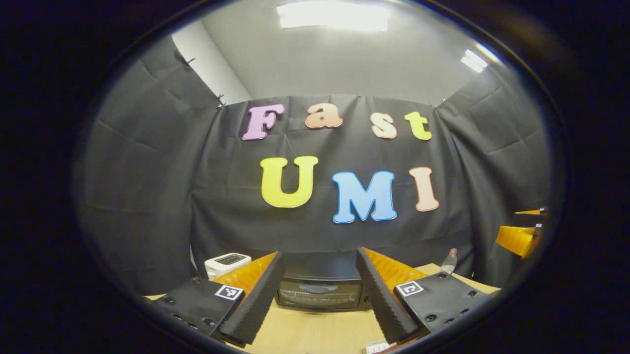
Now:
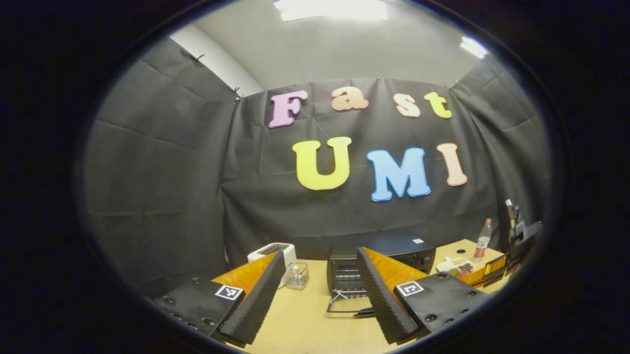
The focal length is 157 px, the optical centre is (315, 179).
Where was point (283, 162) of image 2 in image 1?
[250, 176]
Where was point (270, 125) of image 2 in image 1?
[244, 137]
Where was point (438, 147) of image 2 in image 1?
[410, 171]
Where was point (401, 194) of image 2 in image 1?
[364, 218]
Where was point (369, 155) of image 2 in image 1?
[335, 177]
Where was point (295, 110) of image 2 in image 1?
[269, 124]
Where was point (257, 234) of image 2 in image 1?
[221, 242]
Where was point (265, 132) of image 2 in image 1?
[237, 145]
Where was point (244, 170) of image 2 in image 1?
[214, 181]
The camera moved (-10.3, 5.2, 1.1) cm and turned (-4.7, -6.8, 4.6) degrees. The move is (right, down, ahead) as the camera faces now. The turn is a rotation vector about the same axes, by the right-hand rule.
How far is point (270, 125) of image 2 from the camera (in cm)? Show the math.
Match in image 1: (244, 137)
Lens distortion: too large to triangulate
Depth by eye ~ 108.6 cm
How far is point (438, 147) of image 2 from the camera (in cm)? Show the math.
Match in image 1: (410, 171)
Lens distortion: too large to triangulate
Depth by eye ~ 78.4 cm
